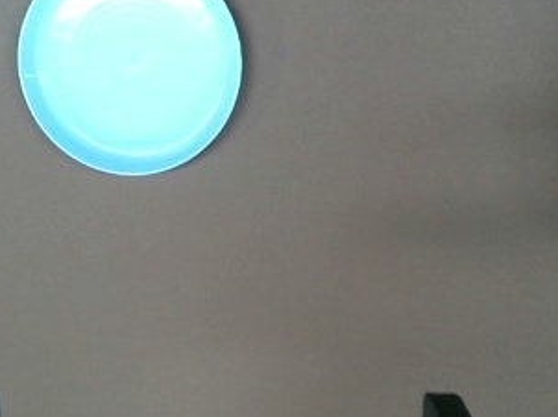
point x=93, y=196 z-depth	62 cm
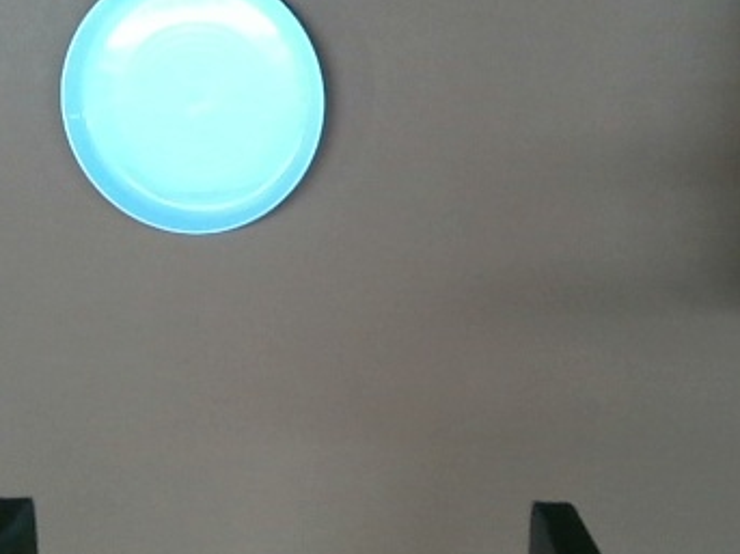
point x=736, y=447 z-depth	64 cm
